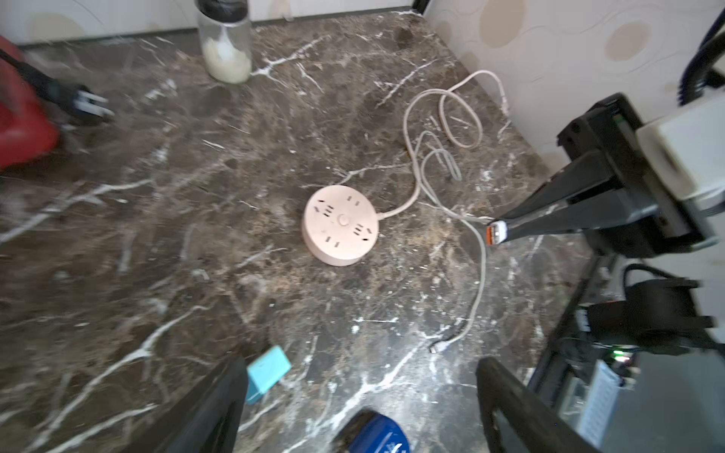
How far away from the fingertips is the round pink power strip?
roughly 25.1 centimeters

